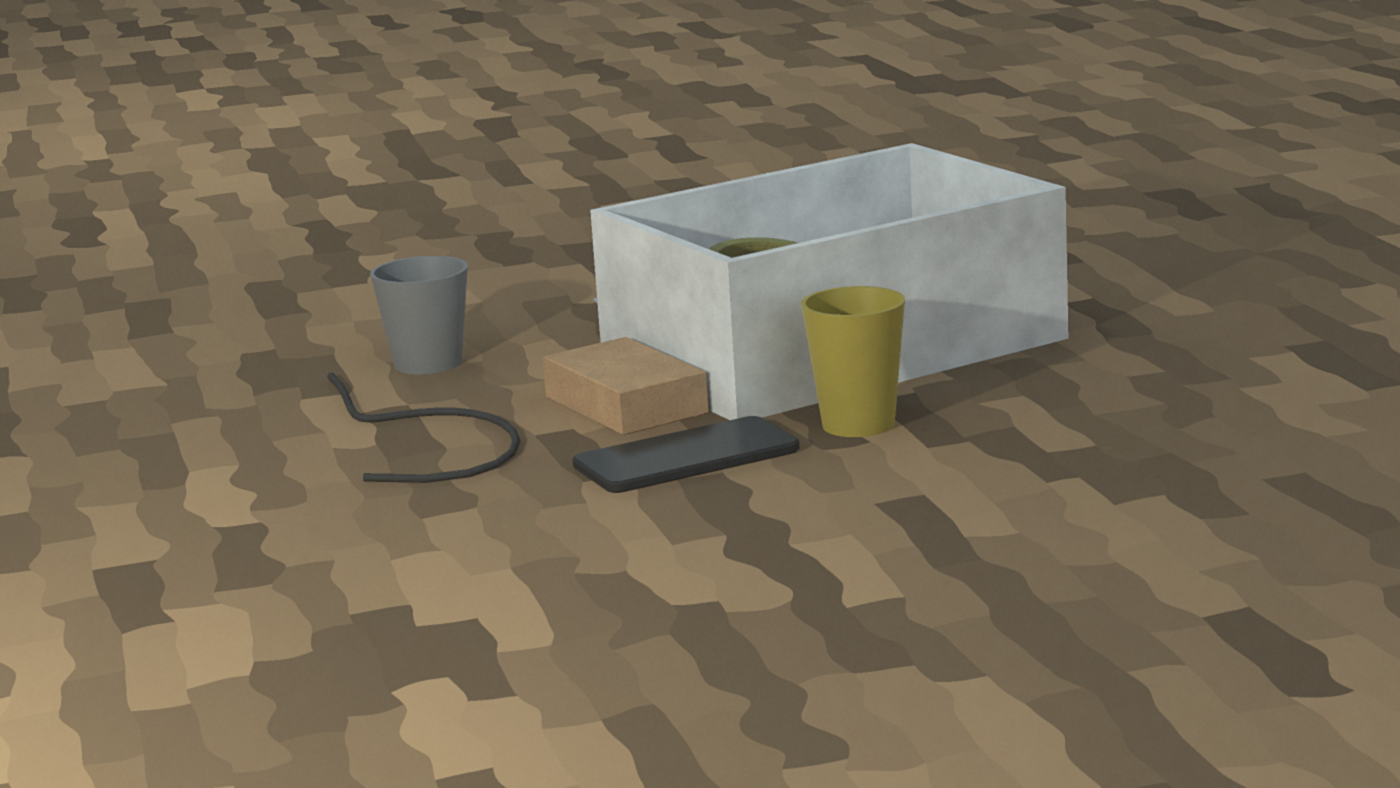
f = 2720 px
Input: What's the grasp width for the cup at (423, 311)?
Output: Close to 0.2 feet.
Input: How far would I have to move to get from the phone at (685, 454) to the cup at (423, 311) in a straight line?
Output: It's about 1.0 feet.
